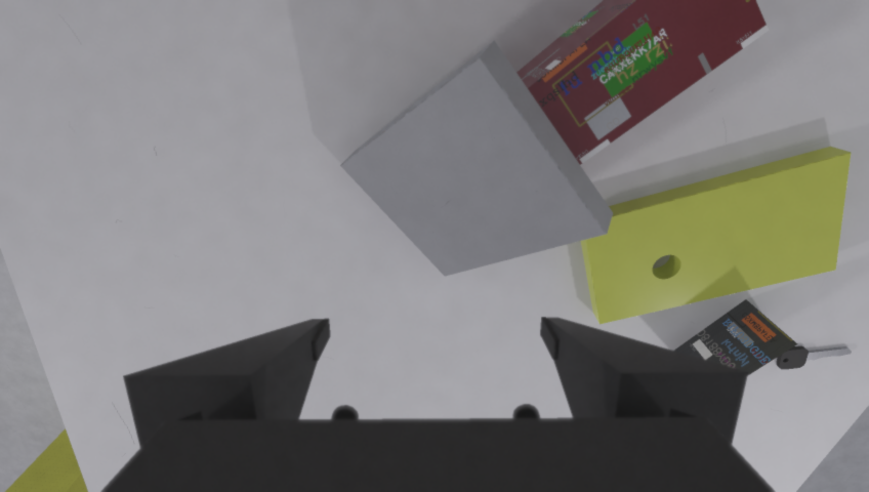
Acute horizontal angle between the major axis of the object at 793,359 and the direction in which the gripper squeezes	9 degrees
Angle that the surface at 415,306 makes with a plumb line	90 degrees
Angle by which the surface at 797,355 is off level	1 degree
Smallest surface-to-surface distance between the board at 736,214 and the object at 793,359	3 inches
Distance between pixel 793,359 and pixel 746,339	3 inches
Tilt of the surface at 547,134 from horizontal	56 degrees
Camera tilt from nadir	27 degrees
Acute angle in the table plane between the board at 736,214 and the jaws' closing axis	17 degrees
